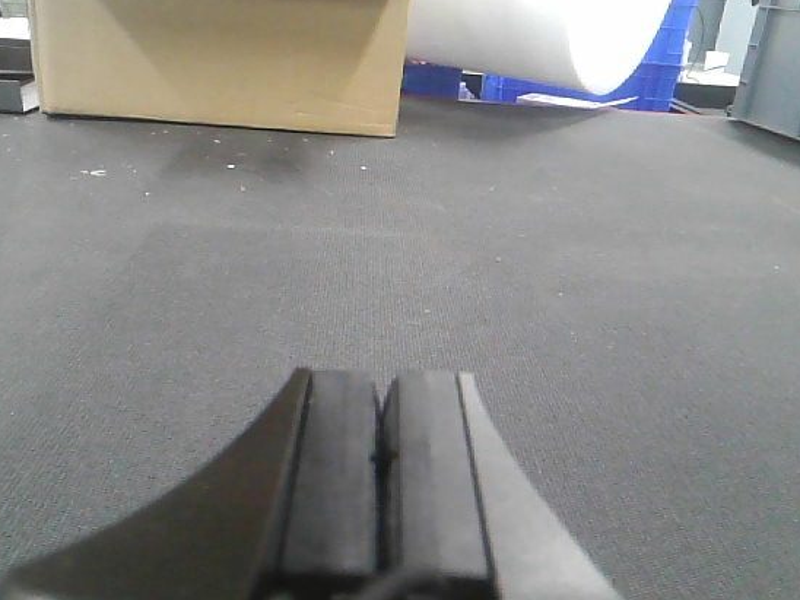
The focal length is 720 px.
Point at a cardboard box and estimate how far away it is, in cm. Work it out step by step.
Location: (285, 38)
Opposite edges: (34, 41), (405, 41)
Span in pixels = 405 - 34 = 371 px
Physical span ≈ 44.0 cm
Distance = focal length * physical span / span in pixels = 720 * 44.0 / 371 = 85.4 cm
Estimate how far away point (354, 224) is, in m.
0.624
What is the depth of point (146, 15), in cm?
85.7
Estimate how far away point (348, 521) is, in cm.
8.0
